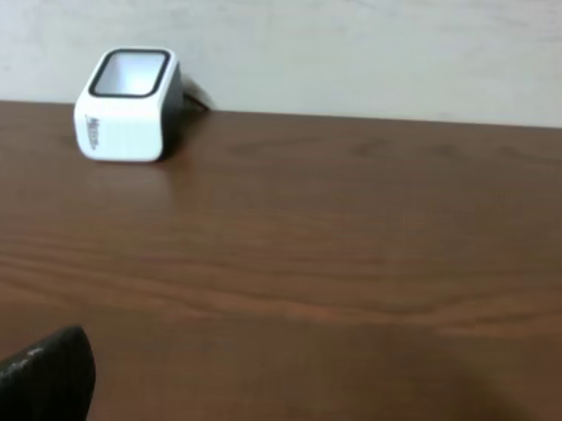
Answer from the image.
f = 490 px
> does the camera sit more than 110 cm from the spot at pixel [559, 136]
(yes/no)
No
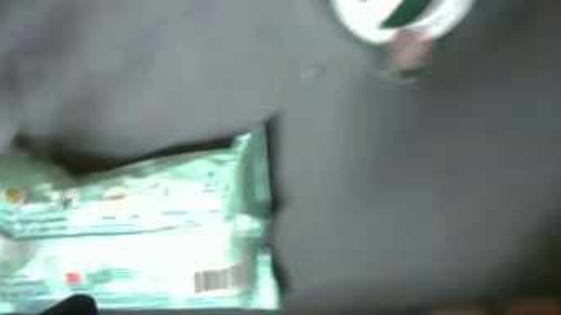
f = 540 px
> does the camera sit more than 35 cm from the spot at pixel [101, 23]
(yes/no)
No
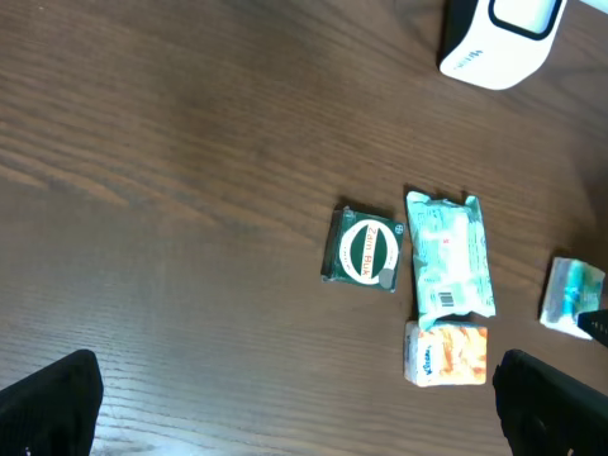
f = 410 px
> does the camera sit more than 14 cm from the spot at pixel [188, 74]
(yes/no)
Yes
